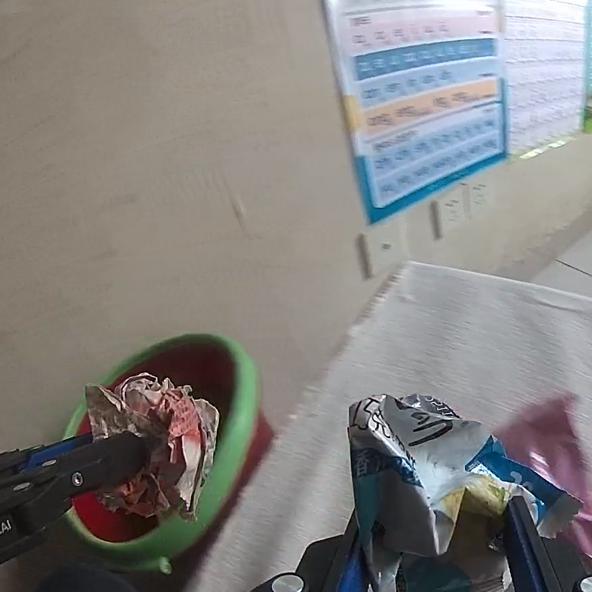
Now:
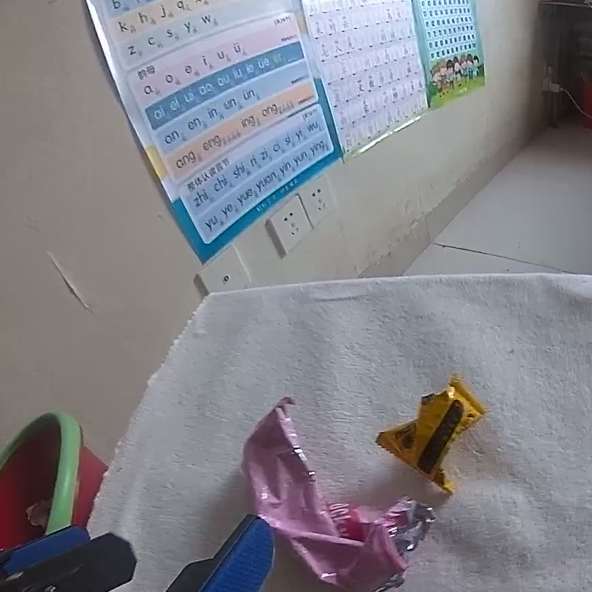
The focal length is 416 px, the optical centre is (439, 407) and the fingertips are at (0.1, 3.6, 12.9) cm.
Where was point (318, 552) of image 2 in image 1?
[591, 533]
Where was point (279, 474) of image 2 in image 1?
[557, 459]
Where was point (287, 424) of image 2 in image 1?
[571, 417]
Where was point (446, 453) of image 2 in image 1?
out of view
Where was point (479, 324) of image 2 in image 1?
out of view
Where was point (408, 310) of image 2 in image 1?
out of view
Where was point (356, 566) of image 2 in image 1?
out of view
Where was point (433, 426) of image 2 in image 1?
out of view
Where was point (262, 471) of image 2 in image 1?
[541, 454]
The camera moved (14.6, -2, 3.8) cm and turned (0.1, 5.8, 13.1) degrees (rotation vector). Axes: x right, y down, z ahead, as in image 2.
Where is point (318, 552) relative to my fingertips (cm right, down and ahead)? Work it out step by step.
Match in image 1: (591, 533)
Lens distortion: too large to triangulate
Depth by eye ≈ 20.4 cm
Right of the camera ≈ -6.4 cm
Down from the camera ≈ 7.7 cm
From the fingertips = (right, down, depth) - fingertips = (-6.4, 7.7, 20.4) - (0.1, 3.6, 12.9) = (-6.5, 4.1, 7.5) cm
Would closing now pinch that exact spot? no
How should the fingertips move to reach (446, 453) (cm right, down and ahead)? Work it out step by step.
Match in image 1: out of view, so can't triangulate
Depth by eye ≈ 22.3 cm
Right of the camera = (x - centre x) × depth / focal length = (446 - 439) × 22.3 / 416 = 0.4 cm
Down from the camera = (y - centre y) × depth / focal length = (453 - 407) × 22.3 / 416 = 2.5 cm
From the fingertips = (right, down, depth) - fingertips = (0.4, 2.5, 22.3) - (0.1, 3.6, 12.9) = (0.3, -1.1, 9.4) cm
Would closing now pinch that exact spot? no
